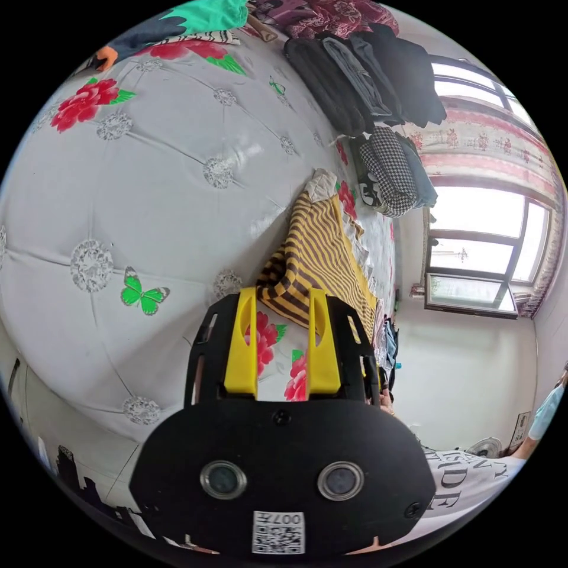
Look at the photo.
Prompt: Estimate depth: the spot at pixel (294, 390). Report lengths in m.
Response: Roughly 0.264 m.

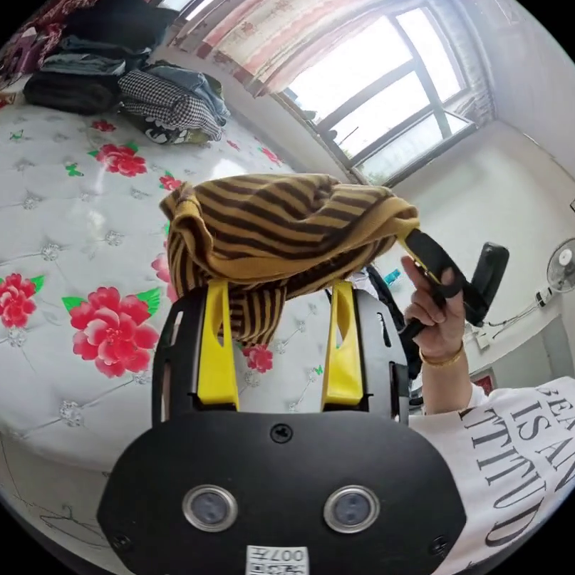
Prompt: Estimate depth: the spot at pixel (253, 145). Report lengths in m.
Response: Roughly 1.181 m.

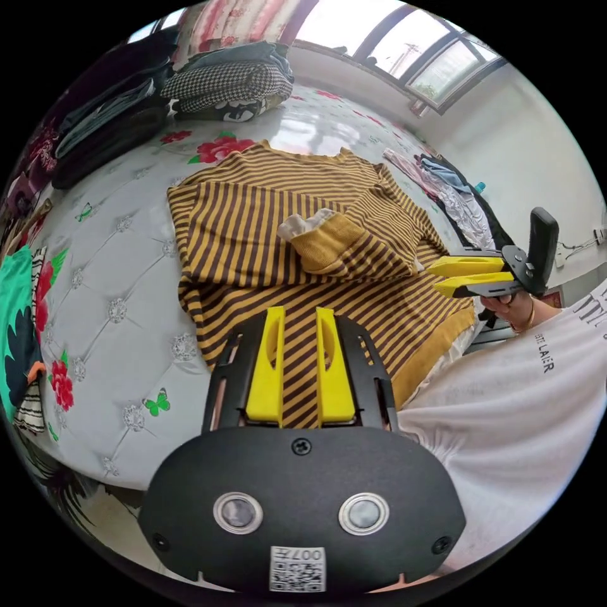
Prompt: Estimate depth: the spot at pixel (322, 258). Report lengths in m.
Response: Roughly 0.218 m.

